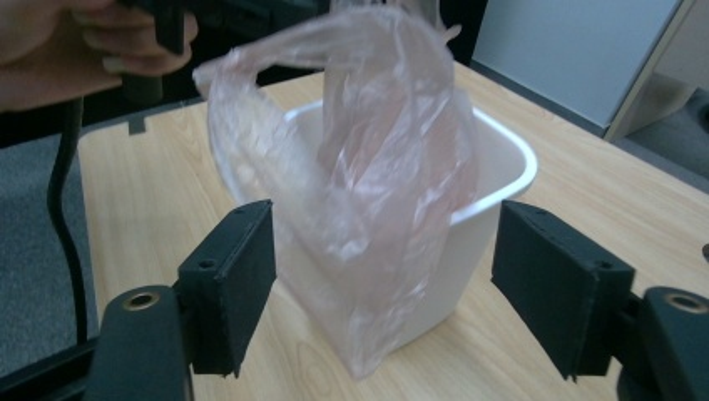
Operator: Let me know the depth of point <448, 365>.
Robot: around 0.269 m
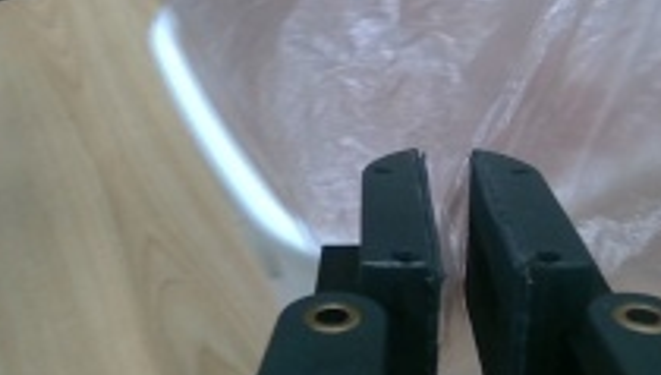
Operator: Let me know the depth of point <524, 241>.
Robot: around 0.077 m
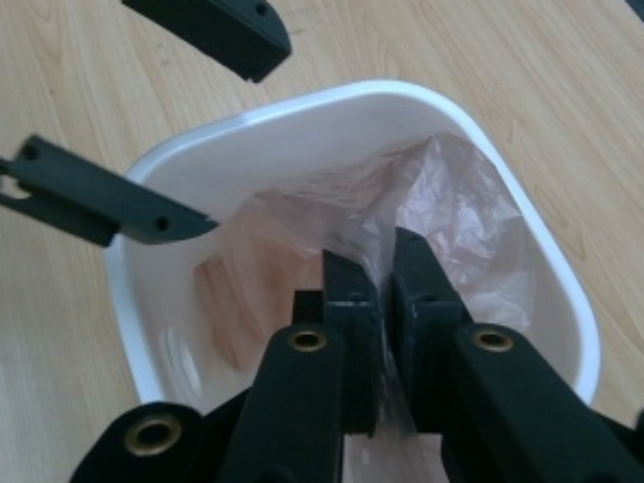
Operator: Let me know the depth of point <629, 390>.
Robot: around 0.292 m
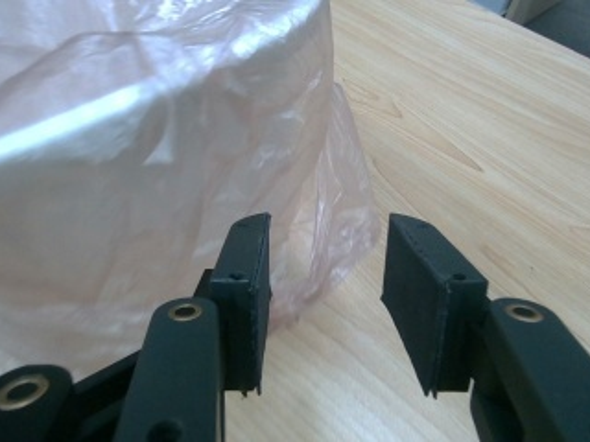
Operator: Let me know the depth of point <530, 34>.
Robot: around 0.373 m
